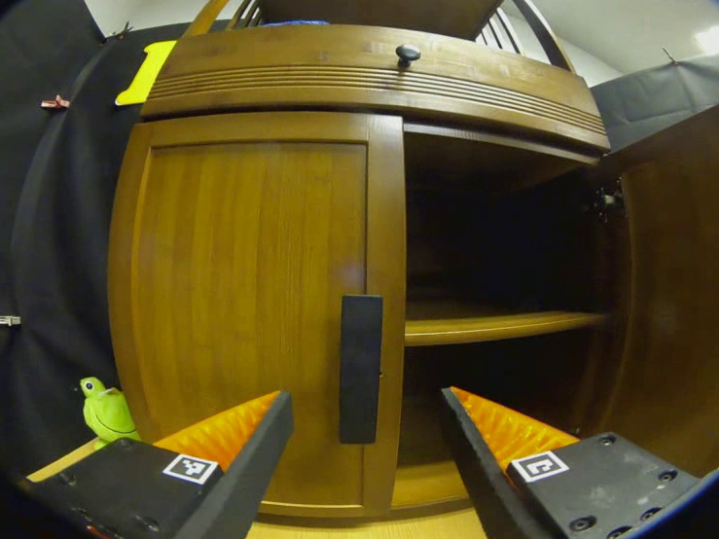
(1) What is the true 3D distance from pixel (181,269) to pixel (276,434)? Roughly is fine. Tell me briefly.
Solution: The actual distance between pixel (181,269) and pixel (276,434) is close to 19cm.
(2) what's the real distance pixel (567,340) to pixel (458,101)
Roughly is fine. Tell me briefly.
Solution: The 3D distance between pixel (567,340) and pixel (458,101) comes to 39cm.
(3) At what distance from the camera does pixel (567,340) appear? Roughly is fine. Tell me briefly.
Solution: Pixel (567,340) has a depth from the camera of 37cm.
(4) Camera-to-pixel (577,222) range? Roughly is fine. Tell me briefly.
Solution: From the viewpoint of this photo, pixel (577,222) is 35cm away.
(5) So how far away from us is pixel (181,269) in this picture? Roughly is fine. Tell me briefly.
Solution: In this image, the depth of pixel (181,269) is roughly 24cm.
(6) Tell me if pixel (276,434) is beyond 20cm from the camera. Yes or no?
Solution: No.
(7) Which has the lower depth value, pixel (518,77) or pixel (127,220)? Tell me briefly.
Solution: The nearer to the camera, of pixel (518,77) and pixel (127,220), is pixel (127,220).
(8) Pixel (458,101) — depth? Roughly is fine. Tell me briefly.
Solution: The z-distance from the camera to pixel (458,101) is 26cm.
